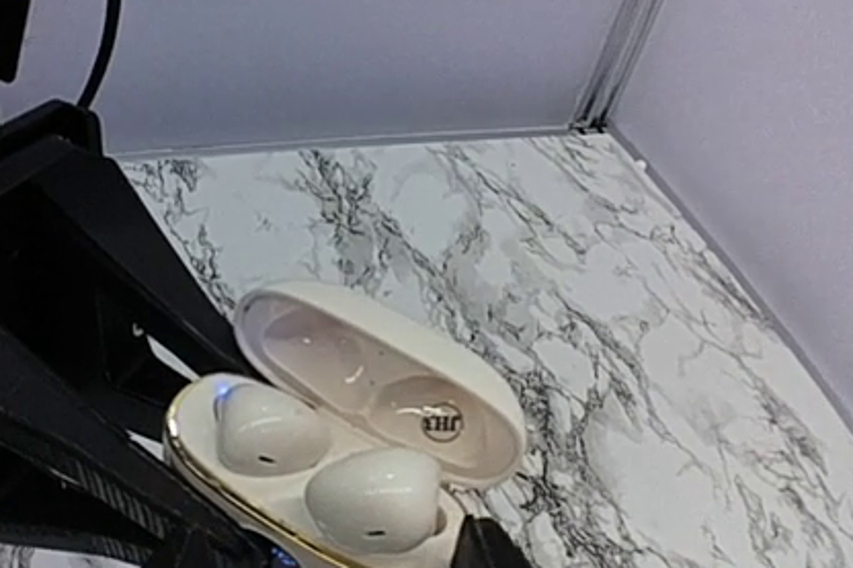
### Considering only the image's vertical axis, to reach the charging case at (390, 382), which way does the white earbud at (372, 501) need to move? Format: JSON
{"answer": "up"}

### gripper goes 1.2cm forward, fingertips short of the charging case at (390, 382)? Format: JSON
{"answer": true}

